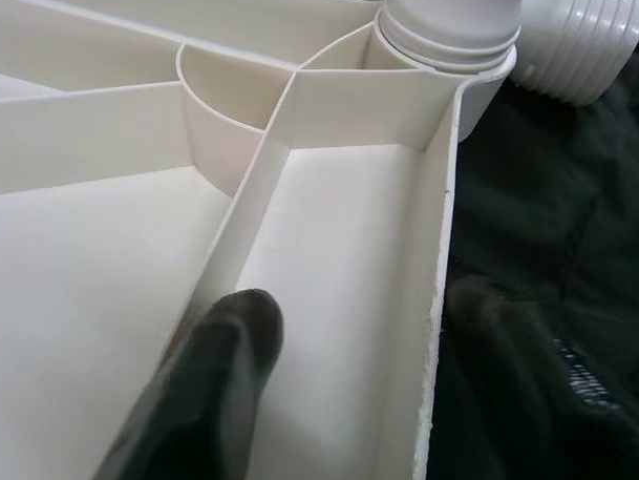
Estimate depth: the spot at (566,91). 21.2 cm.
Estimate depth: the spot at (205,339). 7.4 cm.
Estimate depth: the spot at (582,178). 19.9 cm.
